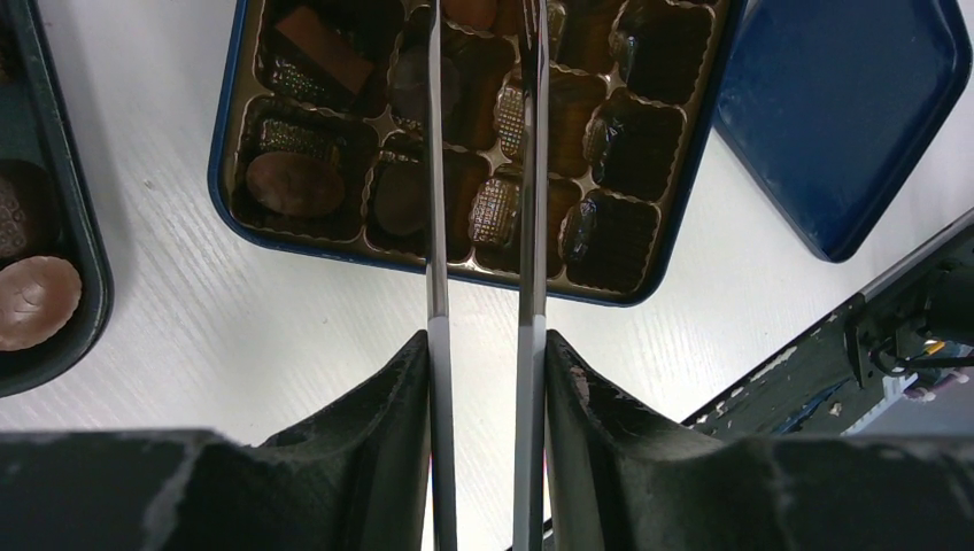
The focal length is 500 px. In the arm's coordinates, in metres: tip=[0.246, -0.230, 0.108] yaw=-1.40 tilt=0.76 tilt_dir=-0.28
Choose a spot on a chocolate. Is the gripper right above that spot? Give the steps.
Chocolate: at (38, 280)
Where the gripper would land: (411, 276)
Error right in the image ≈ -0.134 m
Error up in the image ≈ 0.014 m
Image right, in the arm's axes = (cos(yaw), sin(yaw)) = (cos(-1.40), sin(-1.40)) = (0.170, -0.985)
Image up, in the arm's axes = (-sin(yaw), cos(yaw)) = (0.985, 0.170)
Move = error right * image right + error up * image up = -0.134 * (0.170, -0.985) + 0.014 * (0.985, 0.170) = (-0.009, 0.134) m
New position = tip + move = (0.246, -0.230) + (-0.009, 0.134) = (0.237, -0.096) m
Distance to move = sqrt((-0.009)^2 + 0.134^2) = 0.134 m
Lined up (within 0.02 m)? 0.134 >= 0.02, so no
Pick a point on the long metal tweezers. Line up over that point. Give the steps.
Long metal tweezers: at (525, 444)
Where the gripper would land: (411, 276)
Error right in the image ≈ -0.004 m
Error up in the image ≈ -0.017 m
Image right, in the arm's axes = (cos(yaw), sin(yaw)) = (cos(-1.40), sin(-1.40)) = (0.170, -0.985)
Image up, in the arm's axes = (-sin(yaw), cos(yaw)) = (0.985, 0.170)
Move = error right * image right + error up * image up = -0.004 * (0.170, -0.985) + (-0.017) * (0.985, 0.170) = (-0.017, 0.001) m
New position = tip + move = (0.246, -0.230) + (-0.017, 0.001) = (0.229, -0.229) m
Distance to move = sqrt((-0.017)^2 + 0.001^2) = 0.017 m
Lined up before moving (within 0.02 m)? 0.017 < 0.02, so yes
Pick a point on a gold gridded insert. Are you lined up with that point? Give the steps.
Gold gridded insert: at (593, 40)
Where the gripper would land: (411, 276)
Error right in the image ≈ 0.070 m
Error up in the image ≈ 0.103 m
Image right, in the arm's axes = (cos(yaw), sin(yaw)) = (cos(-1.40), sin(-1.40)) = (0.170, -0.985)
Image up, in the arm's axes = (-sin(yaw), cos(yaw)) = (0.985, 0.170)
Move = error right * image right + error up * image up = 0.070 * (0.170, -0.985) + 0.103 * (0.985, 0.170) = (0.113, -0.051) m
New position = tip + move = (0.246, -0.230) + (0.113, -0.051) = (0.359, -0.281) m
Distance to move = sqrt(0.113^2 + (-0.051)^2) = 0.124 m
Lined up (within 0.02 m)? 0.124 >= 0.02, so no
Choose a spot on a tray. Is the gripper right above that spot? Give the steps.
Tray: at (620, 177)
Where the gripper would land: (411, 276)
Error right in the image ≈ 0.089 m
Error up in the image ≈ 0.047 m
Image right, in the arm's axes = (cos(yaw), sin(yaw)) = (cos(-1.40), sin(-1.40)) = (0.170, -0.985)
Image up, in the arm's axes = (-sin(yaw), cos(yaw)) = (0.985, 0.170)
Move = error right * image right + error up * image up = 0.089 * (0.170, -0.985) + 0.047 * (0.985, 0.170) = (0.061, -0.080) m
New position = tip + move = (0.246, -0.230) + (0.061, -0.080) = (0.307, -0.310) m
Distance to move = sqrt(0.061^2 + (-0.080)^2) = 0.101 m
Lined up (within 0.02 m)? 0.101 >= 0.02, so no
